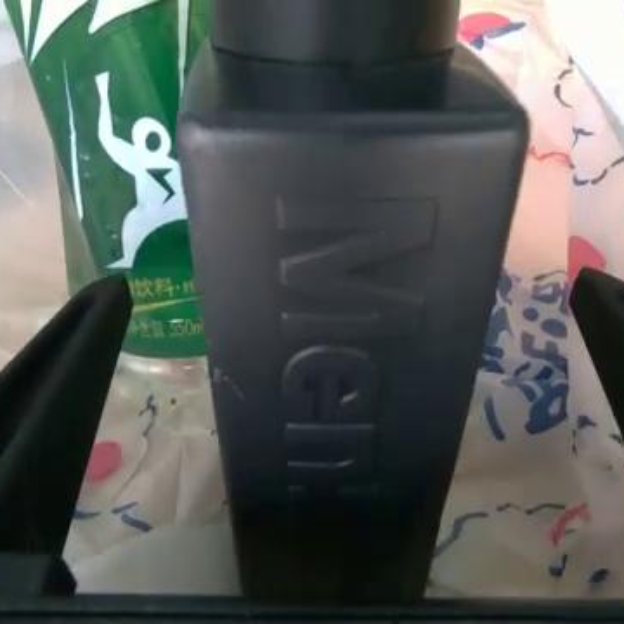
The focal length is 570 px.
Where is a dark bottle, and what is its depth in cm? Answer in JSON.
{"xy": [352, 129], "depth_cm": 5.4}
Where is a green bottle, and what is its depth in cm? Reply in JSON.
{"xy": [110, 49], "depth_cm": 12.2}
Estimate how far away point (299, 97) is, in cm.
5.7
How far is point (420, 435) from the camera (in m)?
0.080
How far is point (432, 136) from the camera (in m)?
0.054
